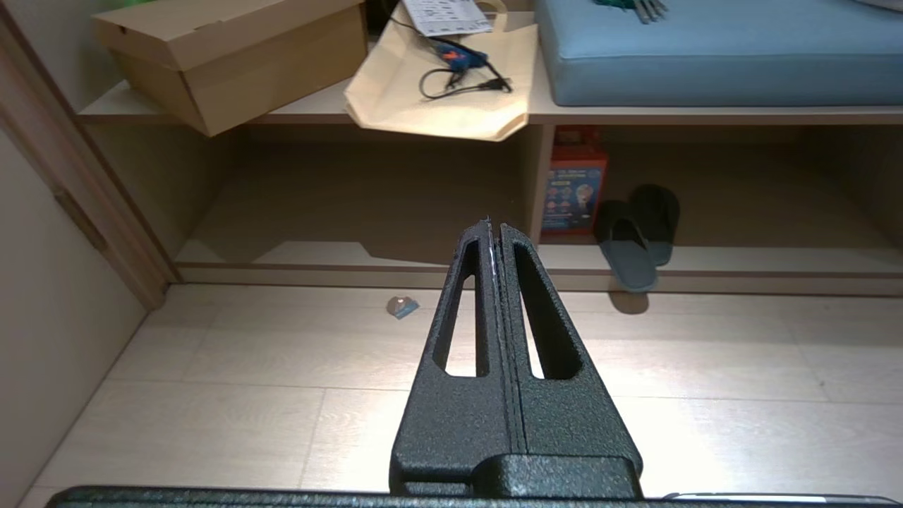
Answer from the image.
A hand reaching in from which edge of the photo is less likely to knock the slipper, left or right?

left

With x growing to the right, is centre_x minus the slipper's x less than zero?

yes

